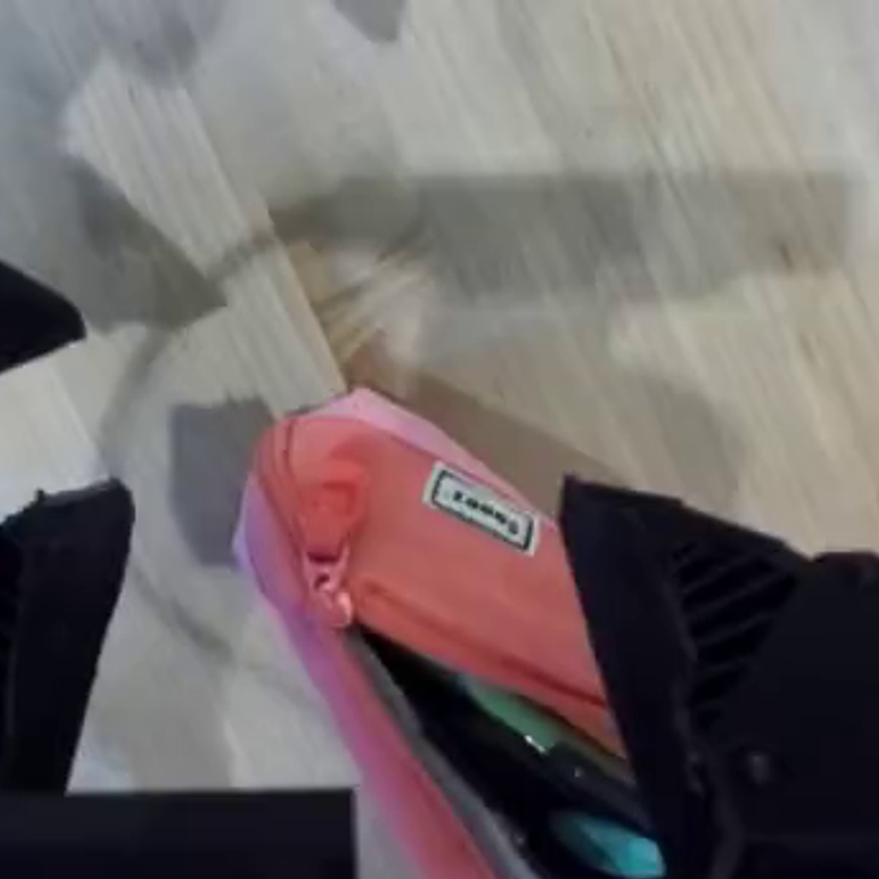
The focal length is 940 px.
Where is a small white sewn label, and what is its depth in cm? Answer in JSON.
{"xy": [458, 494], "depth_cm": 28.0}
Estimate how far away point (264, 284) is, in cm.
31.5
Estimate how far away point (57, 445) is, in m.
0.335
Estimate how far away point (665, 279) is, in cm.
30.2
